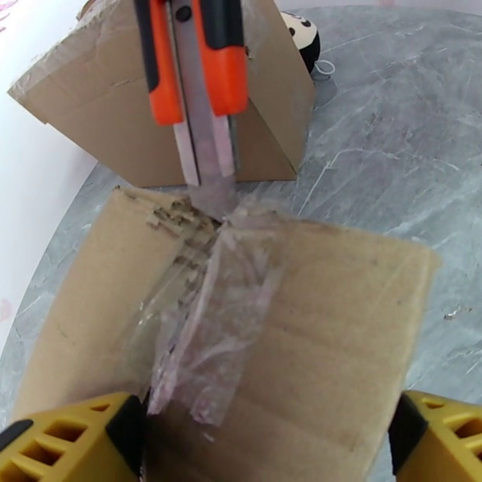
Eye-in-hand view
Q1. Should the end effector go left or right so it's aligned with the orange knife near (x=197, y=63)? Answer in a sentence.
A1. In the photo, the orange knife near (x=197, y=63) is found to the left of the gripper.

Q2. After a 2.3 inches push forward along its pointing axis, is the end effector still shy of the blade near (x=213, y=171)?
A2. No.

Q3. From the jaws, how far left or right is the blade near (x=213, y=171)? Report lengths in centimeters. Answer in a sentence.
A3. Taken left-right from the claw, the blade near (x=213, y=171) is located 1.9 centimeters left.

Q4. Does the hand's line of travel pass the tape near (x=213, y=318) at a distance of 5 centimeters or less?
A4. Yes.

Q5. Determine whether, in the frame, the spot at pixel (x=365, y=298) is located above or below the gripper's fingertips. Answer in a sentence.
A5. The spot at pixel (x=365, y=298) appears above the gripper's fingertips in the frame.

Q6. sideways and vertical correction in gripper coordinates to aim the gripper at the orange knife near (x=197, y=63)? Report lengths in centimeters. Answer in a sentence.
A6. In the gripper's frame, pointing the fingers straight at the orange knife near (x=197, y=63) calls for a shift of 2.3 centimeters left and 9.3 centimeters up.

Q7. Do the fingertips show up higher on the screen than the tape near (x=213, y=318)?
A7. No.

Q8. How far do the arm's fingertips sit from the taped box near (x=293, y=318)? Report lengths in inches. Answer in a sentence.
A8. Measured from the fingertips, the taped box near (x=293, y=318) is 1.2 inches away.

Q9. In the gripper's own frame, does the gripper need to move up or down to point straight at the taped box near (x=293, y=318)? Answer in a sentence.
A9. For pointing at the taped box near (x=293, y=318), the required vertical shift in the gripper frame is up.

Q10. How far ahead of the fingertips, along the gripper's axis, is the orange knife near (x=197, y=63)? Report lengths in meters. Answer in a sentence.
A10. The approach depth from the fingertips to the orange knife near (x=197, y=63) is about 0.041 meters.

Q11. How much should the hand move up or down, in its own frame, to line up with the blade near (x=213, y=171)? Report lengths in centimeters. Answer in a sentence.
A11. The up/down move of the end effector in its own frame that lines it up with the blade near (x=213, y=171) is 5.9 centimeters up.

